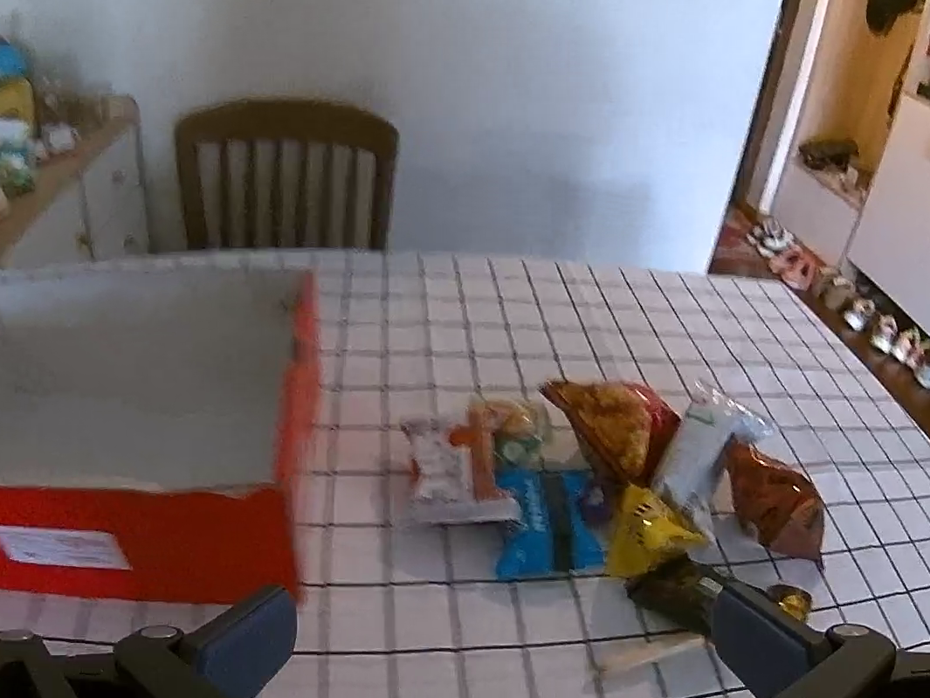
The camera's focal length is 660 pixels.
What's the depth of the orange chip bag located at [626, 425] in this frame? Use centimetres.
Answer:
41.9 centimetres from the camera.
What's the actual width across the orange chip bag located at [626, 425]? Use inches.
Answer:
2.2 inches wide.
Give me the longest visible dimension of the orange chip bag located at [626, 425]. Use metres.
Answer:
I'd say 0.095 metres.
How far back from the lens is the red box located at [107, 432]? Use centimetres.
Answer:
Roughly 41.7 centimetres.
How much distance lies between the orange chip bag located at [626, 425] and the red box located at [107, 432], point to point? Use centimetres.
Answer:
It's about 37.0 centimetres.
